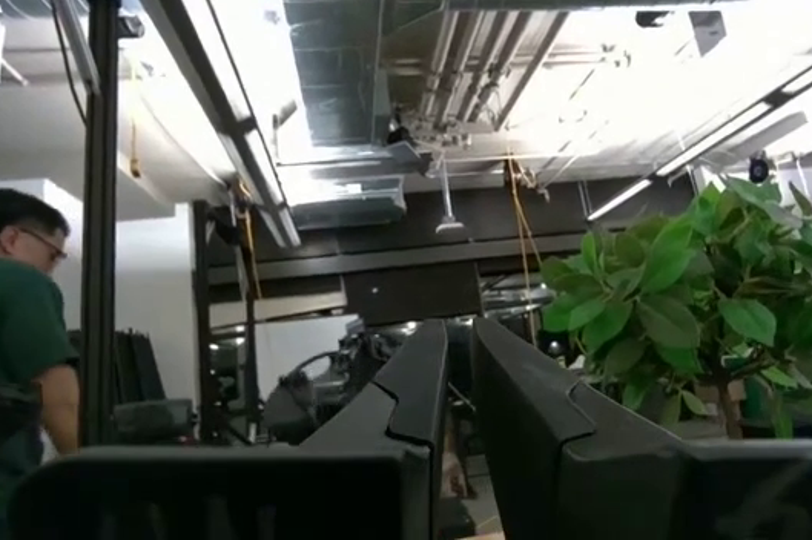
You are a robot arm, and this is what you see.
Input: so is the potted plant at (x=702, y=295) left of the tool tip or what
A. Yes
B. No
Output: B.
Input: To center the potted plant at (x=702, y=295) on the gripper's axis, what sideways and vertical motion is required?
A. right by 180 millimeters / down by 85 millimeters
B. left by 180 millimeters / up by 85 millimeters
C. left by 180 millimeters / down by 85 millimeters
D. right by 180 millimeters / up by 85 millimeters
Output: A.
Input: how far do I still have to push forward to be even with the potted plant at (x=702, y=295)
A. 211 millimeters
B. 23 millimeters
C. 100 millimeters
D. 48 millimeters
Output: A.
